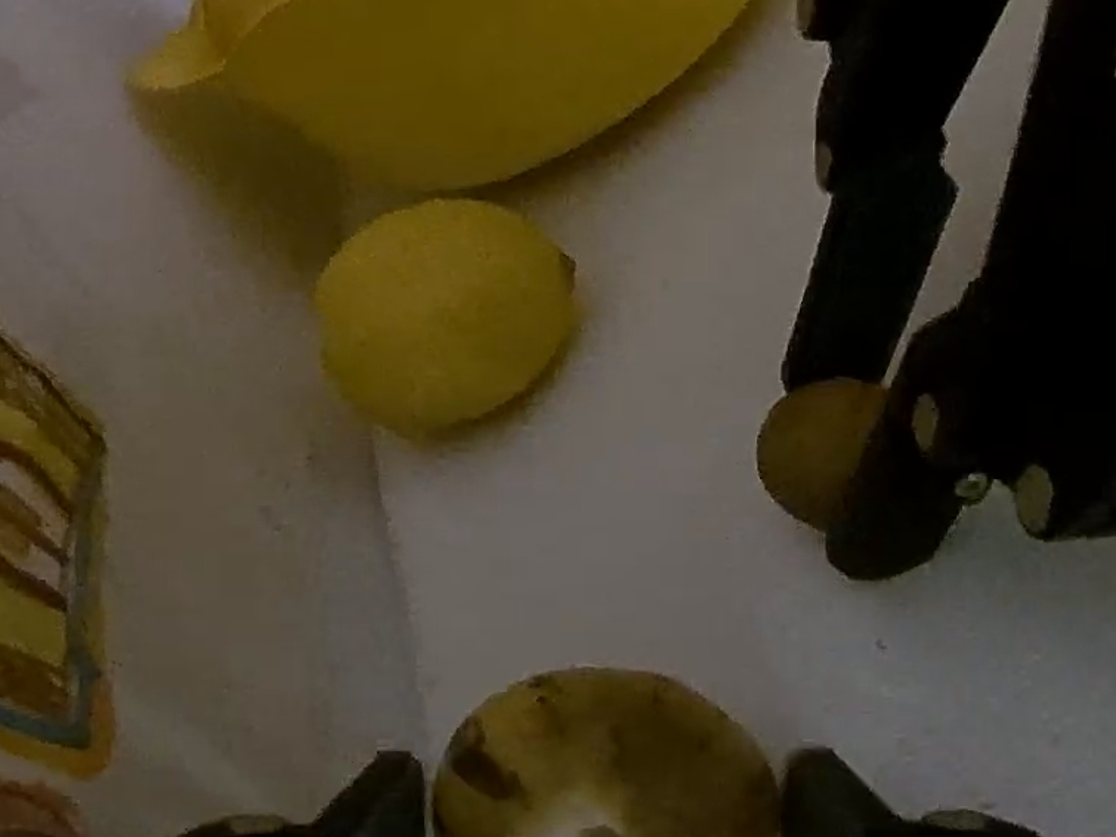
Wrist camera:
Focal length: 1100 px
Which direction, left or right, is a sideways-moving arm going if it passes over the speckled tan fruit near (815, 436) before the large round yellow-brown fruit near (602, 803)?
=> left
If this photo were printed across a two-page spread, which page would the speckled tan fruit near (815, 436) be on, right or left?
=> right
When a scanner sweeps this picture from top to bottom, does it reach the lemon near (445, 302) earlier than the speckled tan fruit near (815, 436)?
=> yes
